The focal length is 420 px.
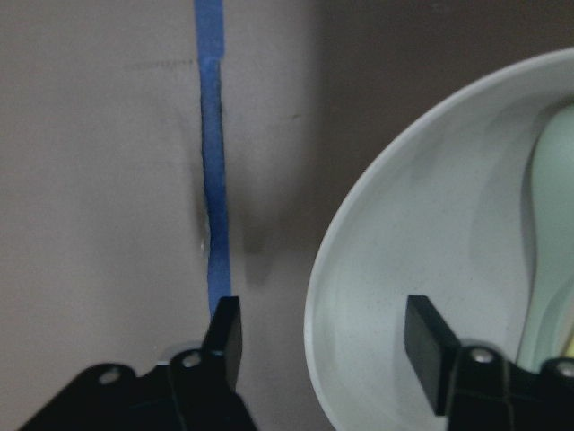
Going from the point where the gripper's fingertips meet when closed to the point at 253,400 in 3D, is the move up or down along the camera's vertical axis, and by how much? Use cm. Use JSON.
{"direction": "down", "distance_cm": 5.8}

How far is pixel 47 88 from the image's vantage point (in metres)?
0.16

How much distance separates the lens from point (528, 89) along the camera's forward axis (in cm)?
15.5

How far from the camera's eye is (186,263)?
187 millimetres

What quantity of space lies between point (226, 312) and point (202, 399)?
0.164 feet

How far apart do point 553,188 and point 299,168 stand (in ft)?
0.33

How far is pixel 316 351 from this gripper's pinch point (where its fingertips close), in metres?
0.02

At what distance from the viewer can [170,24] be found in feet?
0.50

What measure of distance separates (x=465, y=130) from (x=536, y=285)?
79mm

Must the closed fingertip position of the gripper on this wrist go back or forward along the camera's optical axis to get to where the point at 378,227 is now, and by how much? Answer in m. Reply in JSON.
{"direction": "forward", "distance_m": 0.024}

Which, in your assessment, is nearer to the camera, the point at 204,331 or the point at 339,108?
the point at 339,108

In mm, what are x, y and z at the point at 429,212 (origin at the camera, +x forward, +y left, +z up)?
(181, -58, 1)

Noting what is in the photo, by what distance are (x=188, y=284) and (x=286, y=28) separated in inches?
4.55

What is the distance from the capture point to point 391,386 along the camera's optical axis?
0.704ft

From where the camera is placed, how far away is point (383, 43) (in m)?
0.16

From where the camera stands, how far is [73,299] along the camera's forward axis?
0.19 m

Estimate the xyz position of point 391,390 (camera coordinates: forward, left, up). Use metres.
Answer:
(0.215, -0.050, -0.090)

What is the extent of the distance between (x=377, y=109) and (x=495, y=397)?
112 millimetres

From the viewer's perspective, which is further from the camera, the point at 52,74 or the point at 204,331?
the point at 204,331

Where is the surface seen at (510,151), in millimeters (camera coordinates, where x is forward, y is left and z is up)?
(172, -89, 26)

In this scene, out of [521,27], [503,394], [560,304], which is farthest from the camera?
[560,304]

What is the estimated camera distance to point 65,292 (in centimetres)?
19.0

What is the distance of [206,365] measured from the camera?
104 mm

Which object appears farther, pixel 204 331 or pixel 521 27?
pixel 204 331

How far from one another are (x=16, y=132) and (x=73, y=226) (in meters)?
0.04

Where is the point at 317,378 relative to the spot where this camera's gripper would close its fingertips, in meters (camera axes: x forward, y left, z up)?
(0.011, 0.002, -0.028)

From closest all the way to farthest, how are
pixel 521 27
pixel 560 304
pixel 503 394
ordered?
1. pixel 503 394
2. pixel 521 27
3. pixel 560 304
